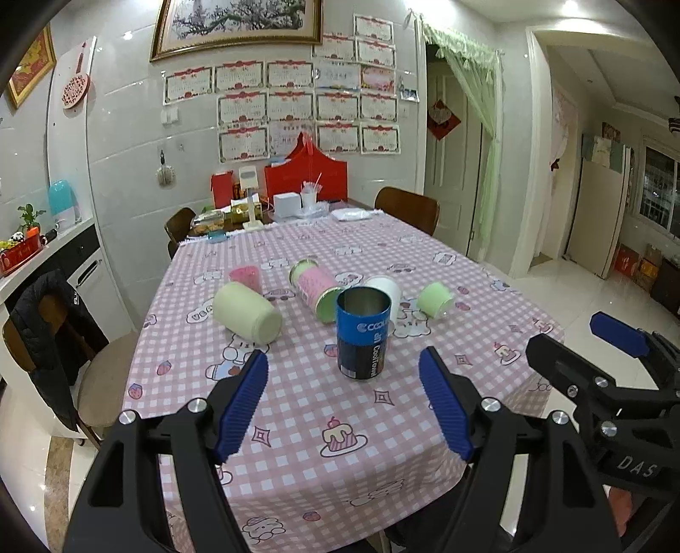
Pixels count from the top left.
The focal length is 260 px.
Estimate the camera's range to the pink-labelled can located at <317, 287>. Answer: 43.6 centimetres.
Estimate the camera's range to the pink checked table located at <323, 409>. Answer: 30.0 centimetres.
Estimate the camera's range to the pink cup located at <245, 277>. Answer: 46.0 centimetres.
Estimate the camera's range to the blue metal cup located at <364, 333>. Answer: 29.4 centimetres.
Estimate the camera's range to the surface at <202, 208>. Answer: 125.8 centimetres.
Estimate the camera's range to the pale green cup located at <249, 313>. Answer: 37.1 centimetres.
